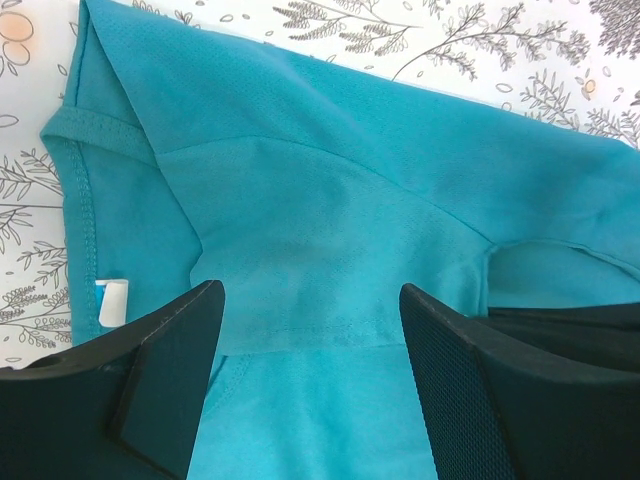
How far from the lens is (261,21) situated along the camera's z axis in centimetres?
18.3

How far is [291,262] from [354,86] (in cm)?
9.7

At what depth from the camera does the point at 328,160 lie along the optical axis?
199mm

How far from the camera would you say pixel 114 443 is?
0.072 m

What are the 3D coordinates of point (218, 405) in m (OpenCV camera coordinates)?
(-0.055, 0.096, 0.231)

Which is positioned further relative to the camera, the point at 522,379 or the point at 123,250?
the point at 123,250

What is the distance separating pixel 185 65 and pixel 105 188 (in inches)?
2.68

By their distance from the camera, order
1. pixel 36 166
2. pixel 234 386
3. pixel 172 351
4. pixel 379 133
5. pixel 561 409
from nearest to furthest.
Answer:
pixel 561 409
pixel 172 351
pixel 36 166
pixel 379 133
pixel 234 386

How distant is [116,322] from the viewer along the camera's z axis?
0.196 meters

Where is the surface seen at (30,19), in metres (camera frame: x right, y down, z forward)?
(-0.117, -0.093, 0.161)

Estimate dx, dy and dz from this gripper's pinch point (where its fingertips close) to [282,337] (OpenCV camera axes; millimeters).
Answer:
(-15, 34, 70)

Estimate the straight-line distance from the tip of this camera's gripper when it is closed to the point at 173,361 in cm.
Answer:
6.1

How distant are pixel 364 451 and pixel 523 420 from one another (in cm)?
24.2

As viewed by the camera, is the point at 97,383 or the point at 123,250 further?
the point at 123,250

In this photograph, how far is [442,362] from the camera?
100 mm

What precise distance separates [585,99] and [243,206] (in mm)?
223

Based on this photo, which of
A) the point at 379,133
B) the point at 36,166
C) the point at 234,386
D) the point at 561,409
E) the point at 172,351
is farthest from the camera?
the point at 234,386

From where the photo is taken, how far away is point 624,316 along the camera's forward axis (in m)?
0.159

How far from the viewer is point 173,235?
0.198m

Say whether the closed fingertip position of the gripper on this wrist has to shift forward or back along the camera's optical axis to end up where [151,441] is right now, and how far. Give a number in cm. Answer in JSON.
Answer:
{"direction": "back", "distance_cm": 6.2}

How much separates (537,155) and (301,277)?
16.2cm

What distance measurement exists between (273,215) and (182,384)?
0.358 ft

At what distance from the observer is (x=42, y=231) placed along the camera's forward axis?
0.601 feet

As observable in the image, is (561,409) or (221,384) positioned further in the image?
(221,384)

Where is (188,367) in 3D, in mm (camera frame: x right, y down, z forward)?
(-35, 35, 112)

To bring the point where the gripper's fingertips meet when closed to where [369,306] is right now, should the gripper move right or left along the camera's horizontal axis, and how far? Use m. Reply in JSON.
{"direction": "right", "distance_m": 0.034}

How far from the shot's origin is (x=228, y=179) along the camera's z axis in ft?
0.630
